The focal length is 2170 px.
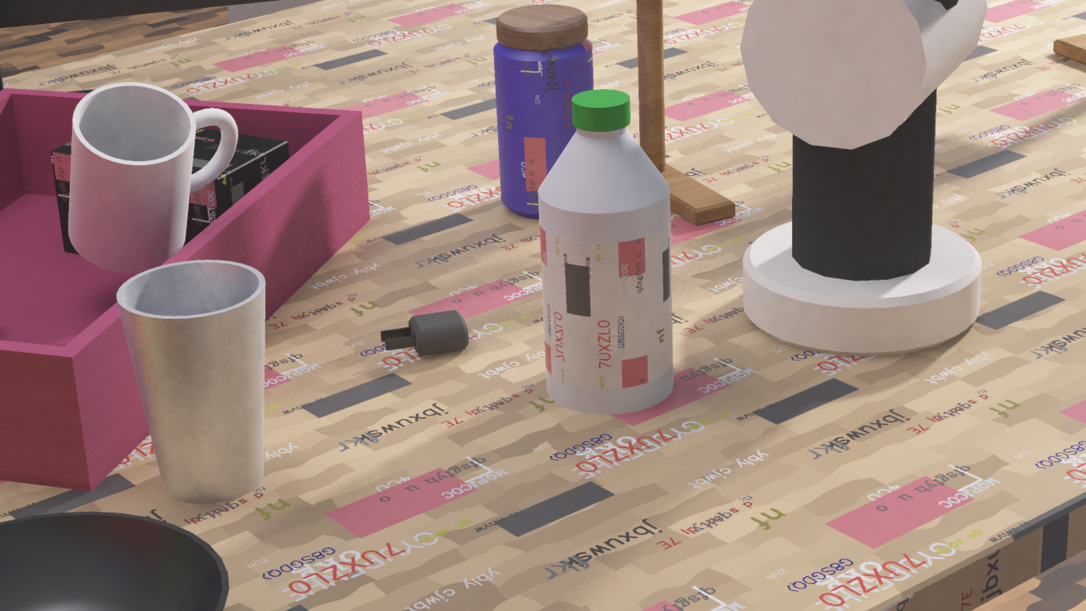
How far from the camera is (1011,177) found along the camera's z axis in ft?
4.750

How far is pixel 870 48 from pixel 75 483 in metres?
0.467

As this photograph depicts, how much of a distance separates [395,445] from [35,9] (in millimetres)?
587

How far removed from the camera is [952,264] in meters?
1.227

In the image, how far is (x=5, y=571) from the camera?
38.67 inches

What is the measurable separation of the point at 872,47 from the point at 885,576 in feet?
0.976

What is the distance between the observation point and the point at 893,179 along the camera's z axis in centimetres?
118.8

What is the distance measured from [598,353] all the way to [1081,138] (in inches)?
20.87

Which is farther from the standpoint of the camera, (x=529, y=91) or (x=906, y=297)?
(x=529, y=91)

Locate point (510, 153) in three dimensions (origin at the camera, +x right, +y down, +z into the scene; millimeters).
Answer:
(-21, -98, 1397)

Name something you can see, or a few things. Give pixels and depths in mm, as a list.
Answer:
- cup [200, 374]: 1041 mm
- mug [137, 195]: 1218 mm

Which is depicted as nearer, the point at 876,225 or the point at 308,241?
the point at 876,225

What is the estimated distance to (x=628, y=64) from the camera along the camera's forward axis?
1.708 m

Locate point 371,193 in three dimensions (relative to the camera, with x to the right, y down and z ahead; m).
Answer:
(-0.116, -0.076, 1.469)

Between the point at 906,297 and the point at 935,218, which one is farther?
the point at 935,218

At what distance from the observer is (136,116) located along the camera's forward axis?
1.261 metres

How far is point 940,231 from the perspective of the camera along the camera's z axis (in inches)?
50.12

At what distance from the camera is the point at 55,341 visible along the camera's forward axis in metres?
1.258
